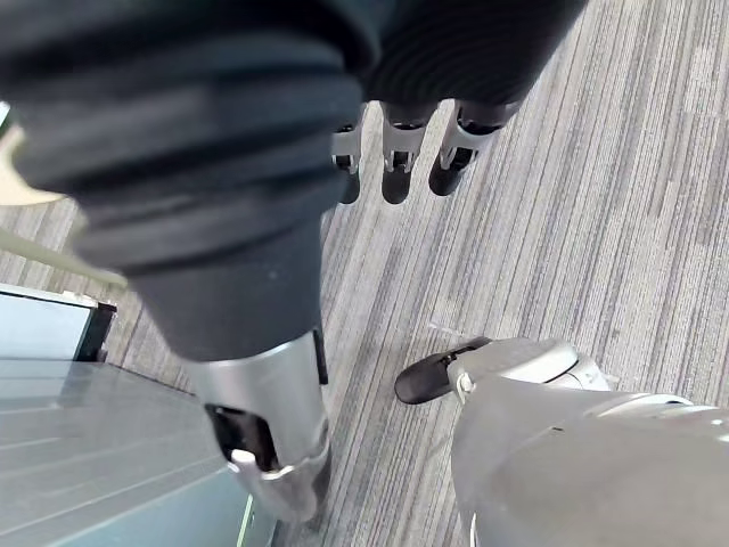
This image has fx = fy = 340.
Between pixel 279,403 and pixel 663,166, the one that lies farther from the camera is pixel 663,166.
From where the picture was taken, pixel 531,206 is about 25.1 inches away.
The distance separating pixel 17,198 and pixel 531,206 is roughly 28.5 inches.
